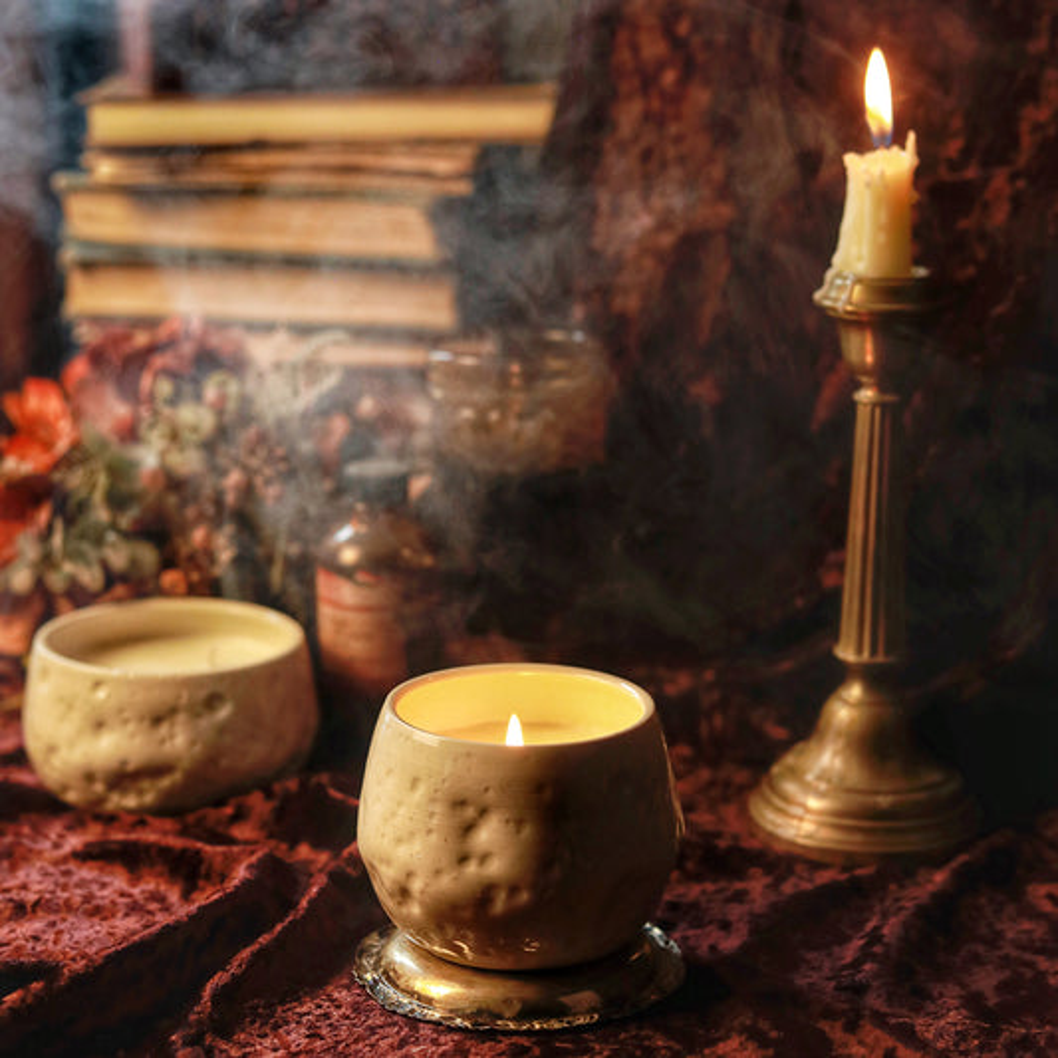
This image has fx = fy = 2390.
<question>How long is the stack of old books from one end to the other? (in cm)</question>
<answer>Around 19.5 cm long.</answer>
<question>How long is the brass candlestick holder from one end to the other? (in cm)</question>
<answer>Around 19.8 cm long.</answer>
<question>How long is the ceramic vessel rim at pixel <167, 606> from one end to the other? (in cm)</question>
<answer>Around 9.6 cm long.</answer>
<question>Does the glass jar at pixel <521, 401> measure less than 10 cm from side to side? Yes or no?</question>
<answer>yes</answer>
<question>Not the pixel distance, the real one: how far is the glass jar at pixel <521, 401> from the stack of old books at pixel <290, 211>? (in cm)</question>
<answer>16.1 cm</answer>
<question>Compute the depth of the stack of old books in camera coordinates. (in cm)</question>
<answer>It's about 98.3 cm away.</answer>
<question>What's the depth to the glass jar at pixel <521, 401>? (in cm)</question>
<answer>Depth: 88.3 cm.</answer>
